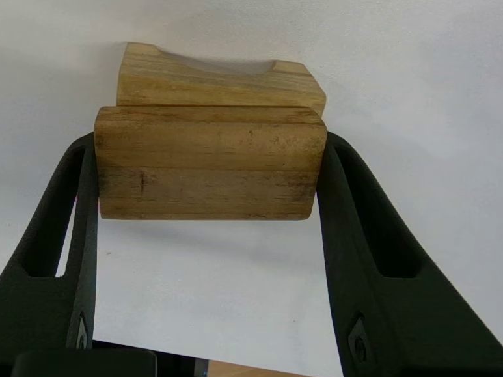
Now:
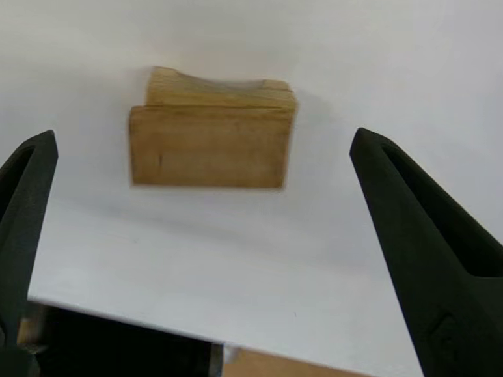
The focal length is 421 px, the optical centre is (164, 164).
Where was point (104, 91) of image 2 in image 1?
[62, 75]
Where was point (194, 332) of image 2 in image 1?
[179, 352]
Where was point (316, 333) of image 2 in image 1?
[317, 346]
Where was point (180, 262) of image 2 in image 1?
[163, 279]
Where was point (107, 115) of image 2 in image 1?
[67, 106]
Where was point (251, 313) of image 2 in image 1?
[245, 330]
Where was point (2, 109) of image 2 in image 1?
out of view
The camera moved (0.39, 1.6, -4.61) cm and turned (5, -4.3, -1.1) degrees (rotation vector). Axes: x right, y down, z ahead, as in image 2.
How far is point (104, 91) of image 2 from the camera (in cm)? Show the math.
Same point in image 1: (62, 75)
Lens distortion: small
Corrected for the turn = (62, 75) rotated by (-5, 4.3, 1.1) degrees = (97, 112)
Disparity in y = 112 - 91 = 21 px
Pixels from centre = 112 - 164 = -52 px
Depth = (focal length * move down - pixels from centre * move ahead) / disparity = (421 * 1.6 - (-52) * (-4.61)) / 21 = (673.6 - 239.72) / 21 = 433.88 / 21 = 20.7 cm
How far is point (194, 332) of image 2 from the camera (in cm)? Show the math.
Same point in image 1: (179, 352)
Lens distortion: small
Corrected for the turn = (179, 352) rotated by (-5, 4.3, 1.1) degrees = (208, 400)
Disparity in y = 400 - 332 = 68 px
Pixels from centre = 400 - 164 = 236 px
Depth = (focal length * move down - pixels from centre * move ahead) / disparity = (421 * 1.6 - 236 * (-4.61)) / 68 = (673.6 - (-1087.96)) / 68 = 1761.56 / 68 = 25.9 cm
